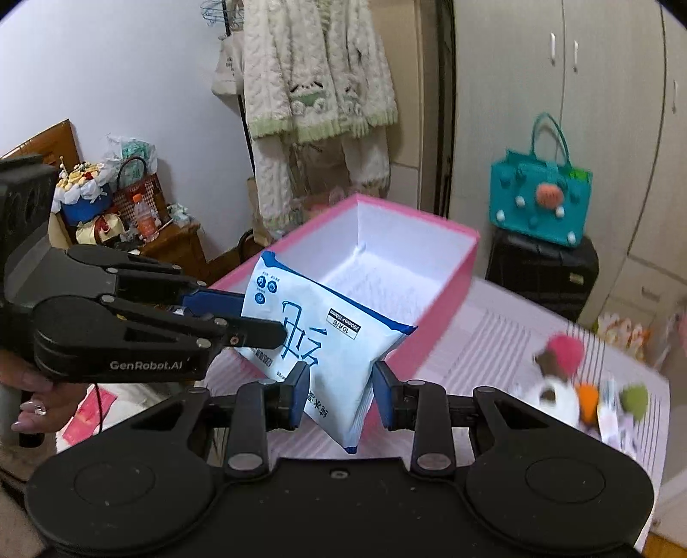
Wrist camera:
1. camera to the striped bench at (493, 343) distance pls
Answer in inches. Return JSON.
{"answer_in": 14.9}
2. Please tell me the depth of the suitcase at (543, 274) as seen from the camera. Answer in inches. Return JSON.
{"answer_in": 30.9}
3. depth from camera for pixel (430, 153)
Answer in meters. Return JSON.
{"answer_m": 1.154}
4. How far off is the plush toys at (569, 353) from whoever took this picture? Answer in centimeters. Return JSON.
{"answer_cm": 31.1}
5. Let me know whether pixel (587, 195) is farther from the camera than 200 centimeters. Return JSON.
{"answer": false}
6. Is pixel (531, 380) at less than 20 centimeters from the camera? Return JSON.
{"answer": false}
